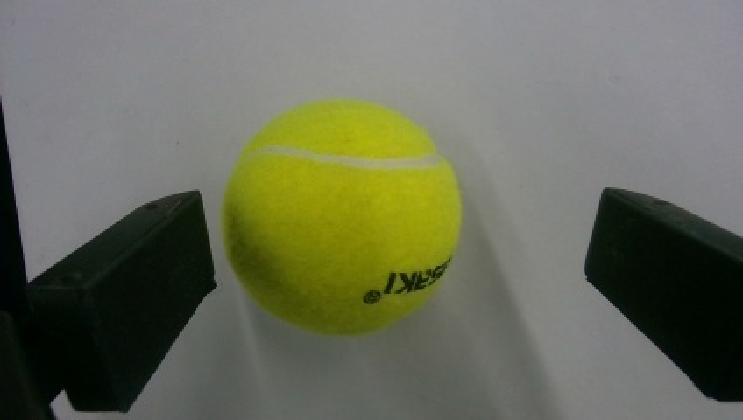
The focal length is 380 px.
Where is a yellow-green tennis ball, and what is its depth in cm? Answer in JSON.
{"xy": [342, 210], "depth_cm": 8.2}
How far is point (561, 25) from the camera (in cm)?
16.7
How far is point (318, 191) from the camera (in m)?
0.083
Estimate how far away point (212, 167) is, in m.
0.155
